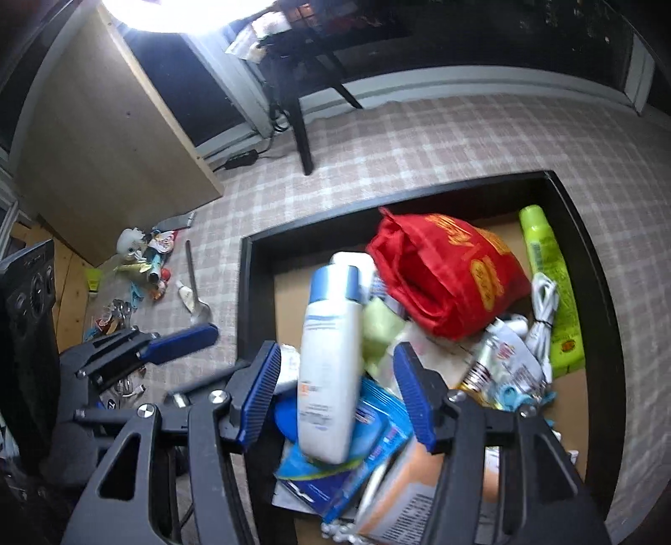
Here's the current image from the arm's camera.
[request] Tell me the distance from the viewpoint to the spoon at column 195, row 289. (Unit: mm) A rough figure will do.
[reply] 305
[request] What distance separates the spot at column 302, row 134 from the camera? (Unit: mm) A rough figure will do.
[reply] 276
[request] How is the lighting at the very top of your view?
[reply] A bright lamp there is overexposed, while the windows behind it are dark.
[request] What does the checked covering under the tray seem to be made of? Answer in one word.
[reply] Fabric
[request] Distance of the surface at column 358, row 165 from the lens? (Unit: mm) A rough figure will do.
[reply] 289
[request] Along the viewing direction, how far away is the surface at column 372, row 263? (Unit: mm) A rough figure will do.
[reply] 188
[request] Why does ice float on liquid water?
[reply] Ice floats because it is less dense than liquid water.
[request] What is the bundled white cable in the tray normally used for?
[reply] It is normally used to charge or connect an electronic device.
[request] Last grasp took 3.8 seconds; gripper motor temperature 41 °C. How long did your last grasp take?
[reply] My last grasp took 3.8 seconds.
